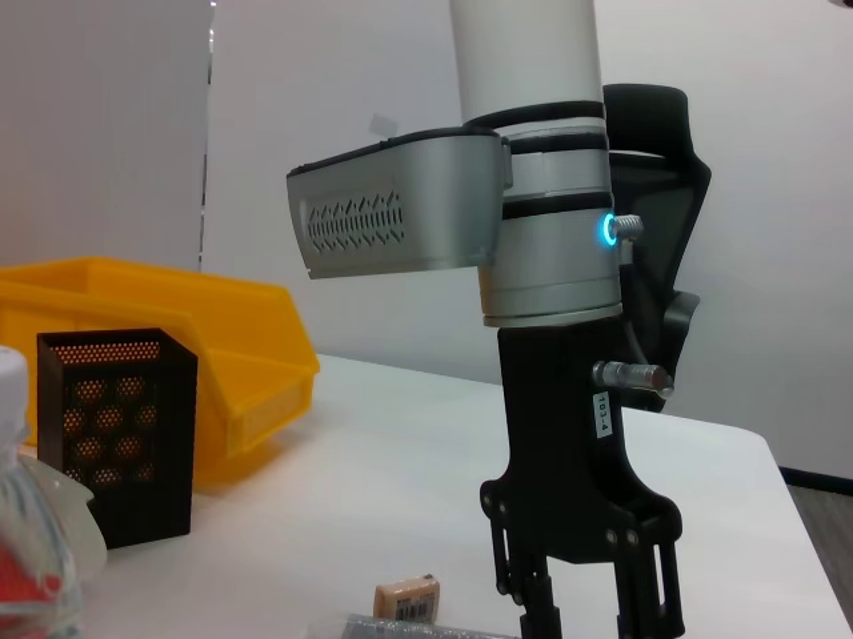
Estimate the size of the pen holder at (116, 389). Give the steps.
Real size ≈ 12.8 cm
Edge pixels: (117, 330), (117, 546)
Apparent size = 546 − 330 = 216 px
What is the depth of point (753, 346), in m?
2.573
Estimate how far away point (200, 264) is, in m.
0.937
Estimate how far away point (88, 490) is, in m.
0.438
